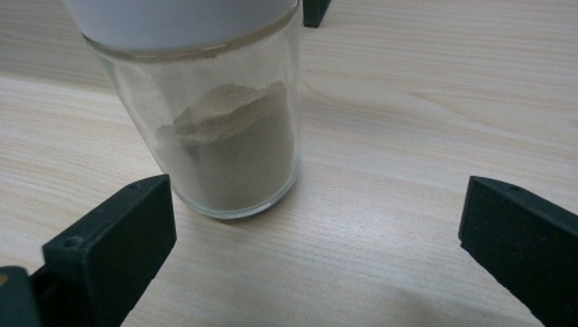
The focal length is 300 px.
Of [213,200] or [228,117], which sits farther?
[213,200]

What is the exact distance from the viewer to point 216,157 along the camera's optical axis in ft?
0.36

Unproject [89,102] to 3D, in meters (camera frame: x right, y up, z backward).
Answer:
(-0.146, 0.044, -0.215)

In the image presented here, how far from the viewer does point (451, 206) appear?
0.500 ft

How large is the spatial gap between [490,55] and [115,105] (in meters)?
0.29

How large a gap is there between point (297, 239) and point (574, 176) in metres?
0.15

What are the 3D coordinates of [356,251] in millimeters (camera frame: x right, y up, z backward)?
(32, -41, -139)

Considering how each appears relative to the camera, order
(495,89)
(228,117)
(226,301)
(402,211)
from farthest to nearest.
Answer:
(495,89), (402,211), (226,301), (228,117)

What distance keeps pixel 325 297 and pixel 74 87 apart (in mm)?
239

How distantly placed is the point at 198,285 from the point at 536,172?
7.38 inches

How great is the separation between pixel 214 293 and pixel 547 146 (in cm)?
20.2

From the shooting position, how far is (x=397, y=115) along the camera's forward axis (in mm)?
193

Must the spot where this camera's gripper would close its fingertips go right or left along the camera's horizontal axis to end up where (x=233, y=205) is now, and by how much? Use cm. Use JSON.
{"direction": "left", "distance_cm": 3.4}

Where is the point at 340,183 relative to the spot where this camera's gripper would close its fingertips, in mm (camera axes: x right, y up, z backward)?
(20, -4, -51)

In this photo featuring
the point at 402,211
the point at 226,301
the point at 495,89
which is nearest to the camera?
the point at 226,301

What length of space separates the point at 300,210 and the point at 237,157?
0.180 ft

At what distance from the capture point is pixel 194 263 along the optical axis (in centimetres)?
13.8

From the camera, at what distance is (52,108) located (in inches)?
8.40

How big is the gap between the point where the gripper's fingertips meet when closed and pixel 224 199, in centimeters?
4.4

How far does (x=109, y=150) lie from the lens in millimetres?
184

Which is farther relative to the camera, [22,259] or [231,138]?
[22,259]

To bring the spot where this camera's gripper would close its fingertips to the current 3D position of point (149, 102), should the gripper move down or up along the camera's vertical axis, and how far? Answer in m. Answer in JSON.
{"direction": "up", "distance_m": 0.025}

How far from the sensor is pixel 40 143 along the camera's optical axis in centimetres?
19.0

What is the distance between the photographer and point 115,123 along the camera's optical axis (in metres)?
0.20

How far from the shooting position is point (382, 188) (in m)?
0.16

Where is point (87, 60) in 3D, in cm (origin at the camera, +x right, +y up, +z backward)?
(-17.2, 8.8, -25.3)

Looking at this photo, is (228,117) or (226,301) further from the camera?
(226,301)
